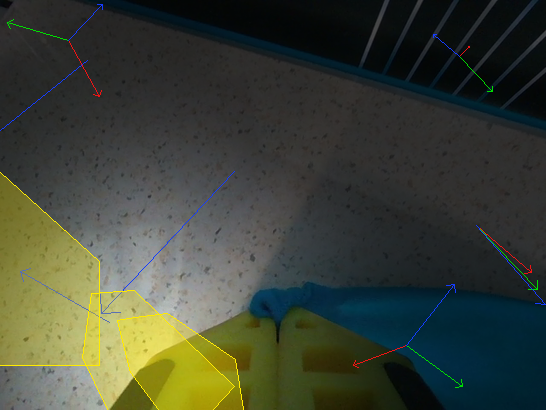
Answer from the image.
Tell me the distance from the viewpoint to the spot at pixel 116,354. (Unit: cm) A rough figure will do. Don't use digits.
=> eighteen centimetres
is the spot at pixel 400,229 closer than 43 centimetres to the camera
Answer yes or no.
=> yes
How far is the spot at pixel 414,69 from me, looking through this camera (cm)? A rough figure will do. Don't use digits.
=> twenty-four centimetres
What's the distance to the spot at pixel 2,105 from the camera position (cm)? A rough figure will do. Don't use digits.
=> twenty-two centimetres
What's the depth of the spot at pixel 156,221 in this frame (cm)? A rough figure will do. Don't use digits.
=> twenty centimetres
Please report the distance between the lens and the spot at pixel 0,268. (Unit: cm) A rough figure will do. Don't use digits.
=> nineteen centimetres
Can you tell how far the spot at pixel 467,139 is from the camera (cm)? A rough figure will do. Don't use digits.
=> twenty-three centimetres
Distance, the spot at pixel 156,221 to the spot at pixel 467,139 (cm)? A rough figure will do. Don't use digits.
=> twenty-one centimetres
